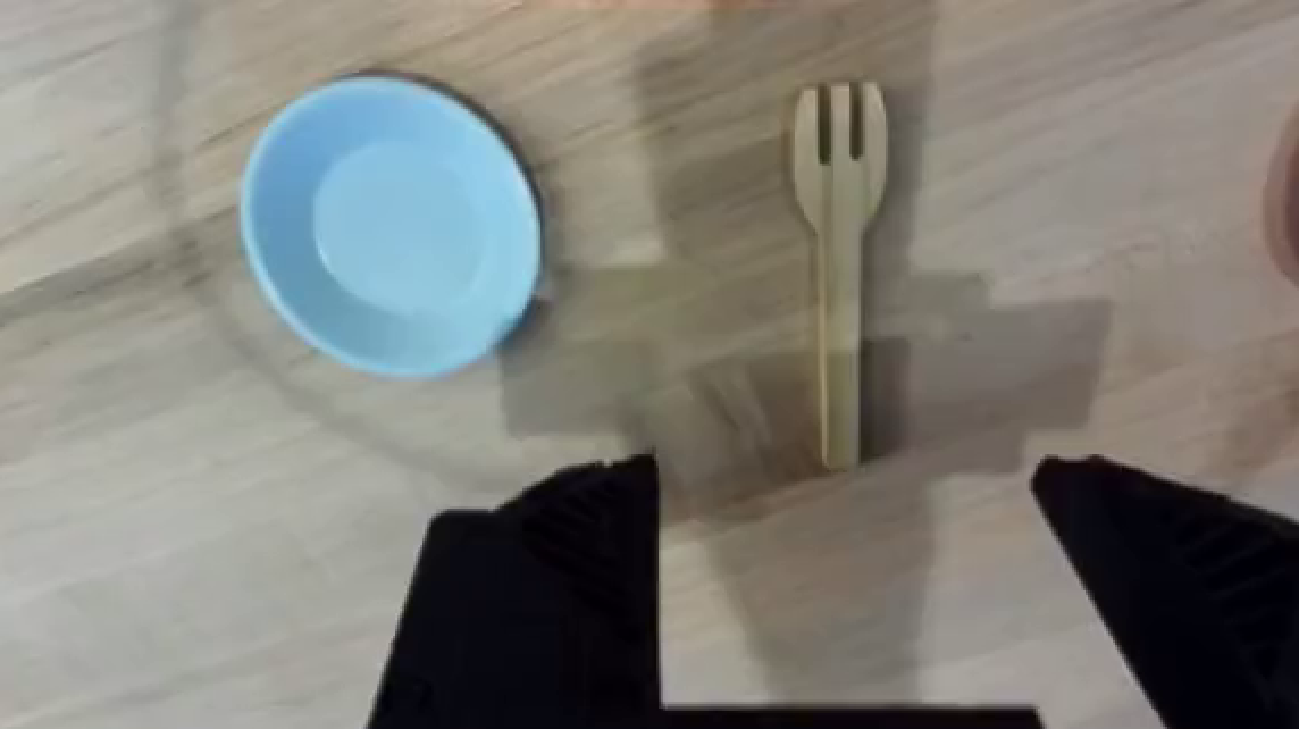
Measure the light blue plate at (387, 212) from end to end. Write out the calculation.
Real span ≈ 7.9 cm
Endpoints: (291, 325), (489, 128)
Apparent span = sqrt((489 - 291)^2 + (325 - 128)^2) = 279 px
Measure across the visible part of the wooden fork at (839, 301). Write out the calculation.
Real span ≈ 11.5 cm
Endpoints: (839, 85), (839, 468)
Apparent span = 468 - 85 = 383 px
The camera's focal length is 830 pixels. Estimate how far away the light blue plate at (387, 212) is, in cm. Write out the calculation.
Distance from the camera = focal length * real span / apparent span = 830 * 7.9 / 279 = 23.5 cm
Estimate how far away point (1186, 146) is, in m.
0.230
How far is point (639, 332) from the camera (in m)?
0.247
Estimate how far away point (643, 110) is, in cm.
22.1
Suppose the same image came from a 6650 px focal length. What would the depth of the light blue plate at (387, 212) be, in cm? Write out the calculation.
Distance from the camera = focal length * real span / apparent span = 6650 * 7.9 / 279 = 188.3 cm
